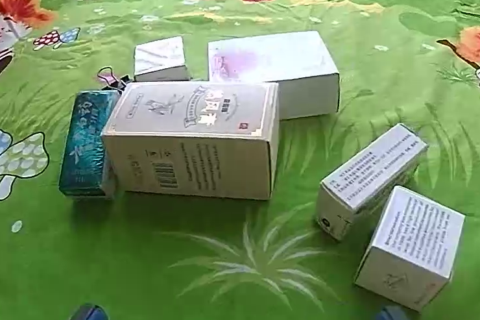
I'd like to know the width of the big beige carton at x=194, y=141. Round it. 7 centimeters
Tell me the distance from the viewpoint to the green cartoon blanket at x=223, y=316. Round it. 20 centimeters
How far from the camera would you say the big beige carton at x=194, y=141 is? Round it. 21 centimeters
